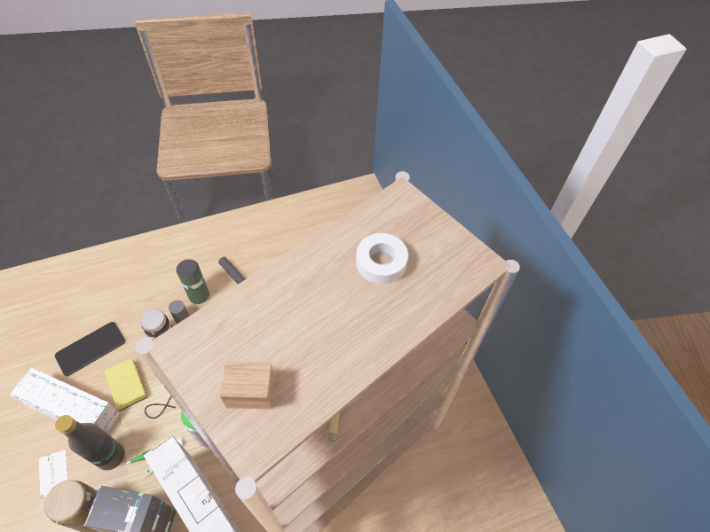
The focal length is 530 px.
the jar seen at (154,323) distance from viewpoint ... 121.1 cm
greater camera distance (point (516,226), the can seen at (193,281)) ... The can seen at (193,281)
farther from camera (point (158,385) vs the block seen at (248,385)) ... Point (158,385)
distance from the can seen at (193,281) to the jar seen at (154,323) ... 12.9 cm
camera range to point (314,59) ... 320.0 cm
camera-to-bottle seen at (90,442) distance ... 101.0 cm
